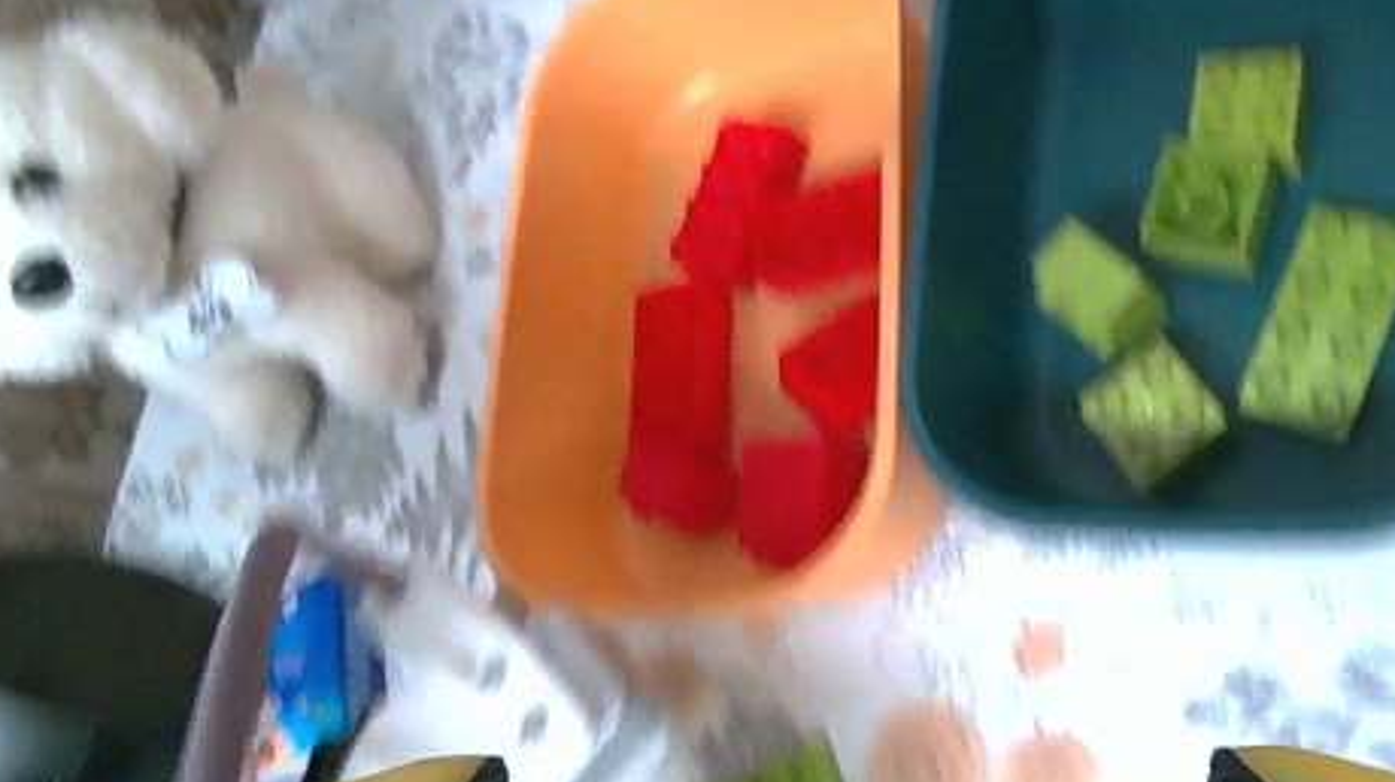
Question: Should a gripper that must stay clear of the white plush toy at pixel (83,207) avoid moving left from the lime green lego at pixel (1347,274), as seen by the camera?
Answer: Yes.

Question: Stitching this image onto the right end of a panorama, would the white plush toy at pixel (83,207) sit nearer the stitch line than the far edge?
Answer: Yes.

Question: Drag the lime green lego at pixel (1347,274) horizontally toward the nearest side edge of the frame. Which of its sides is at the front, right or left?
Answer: Right.

